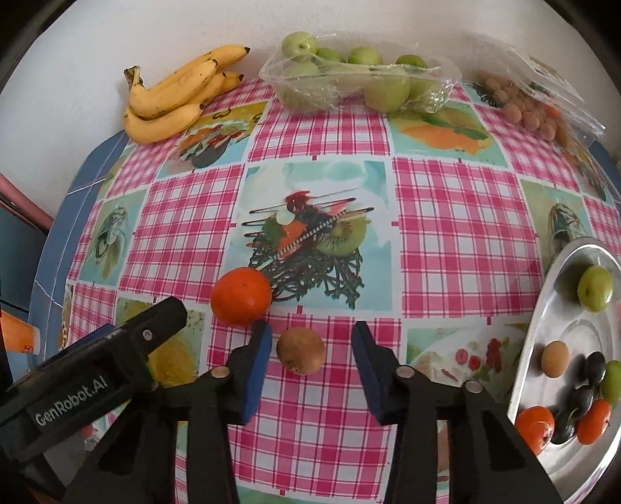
the tan round fruit at (300, 349) real width = 1 in
